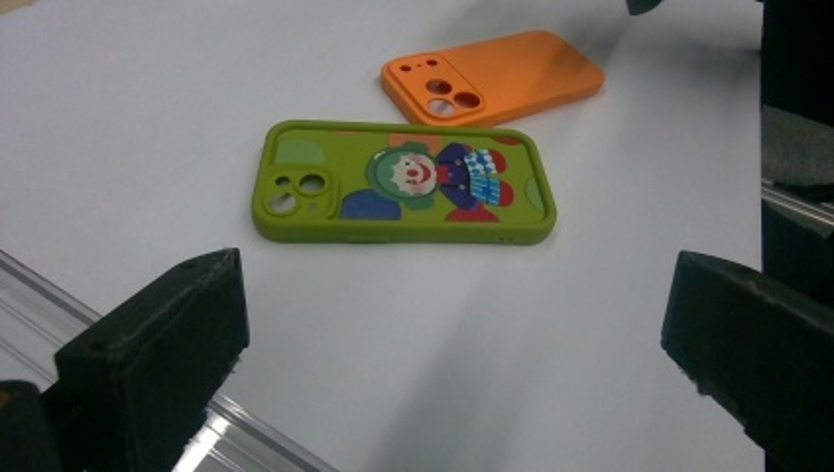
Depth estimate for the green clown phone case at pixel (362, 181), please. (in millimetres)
210 mm
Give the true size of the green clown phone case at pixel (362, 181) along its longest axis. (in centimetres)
14.5 cm
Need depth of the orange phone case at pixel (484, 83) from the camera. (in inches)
10.7 in
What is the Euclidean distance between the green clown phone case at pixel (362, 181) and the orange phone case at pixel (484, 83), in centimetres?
11.7 cm
